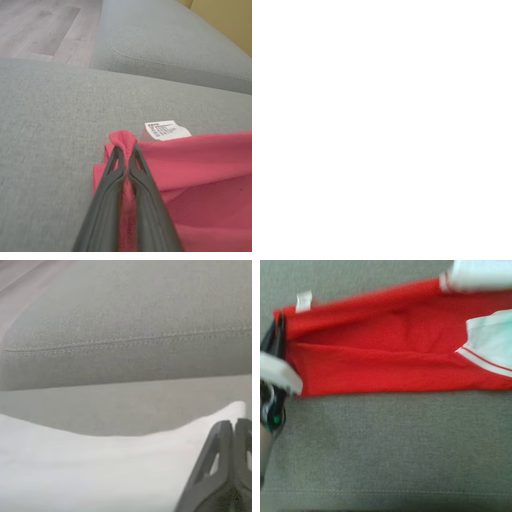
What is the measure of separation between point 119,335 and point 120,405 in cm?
18.6

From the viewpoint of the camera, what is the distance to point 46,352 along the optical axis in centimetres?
49.3

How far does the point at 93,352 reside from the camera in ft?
1.521

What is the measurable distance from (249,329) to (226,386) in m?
0.151

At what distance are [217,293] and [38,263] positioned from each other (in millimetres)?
2137

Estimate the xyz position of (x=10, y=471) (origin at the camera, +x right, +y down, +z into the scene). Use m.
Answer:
(-0.068, 0.053, 0.234)

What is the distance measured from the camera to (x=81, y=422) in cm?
27.5

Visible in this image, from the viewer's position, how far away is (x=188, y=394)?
26.7cm

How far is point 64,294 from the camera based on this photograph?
0.565 metres

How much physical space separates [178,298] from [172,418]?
0.243 m

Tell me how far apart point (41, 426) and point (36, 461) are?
42mm

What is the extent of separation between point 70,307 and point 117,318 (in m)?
0.087

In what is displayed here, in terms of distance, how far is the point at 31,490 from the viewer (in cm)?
21.2

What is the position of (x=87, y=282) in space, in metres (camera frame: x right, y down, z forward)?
(-0.055, -0.160, 0.574)

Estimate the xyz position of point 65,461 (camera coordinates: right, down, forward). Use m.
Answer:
(-0.035, 0.047, 0.228)

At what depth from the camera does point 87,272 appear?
2.010ft

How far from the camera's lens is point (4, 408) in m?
0.335

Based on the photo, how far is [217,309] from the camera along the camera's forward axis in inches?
15.94
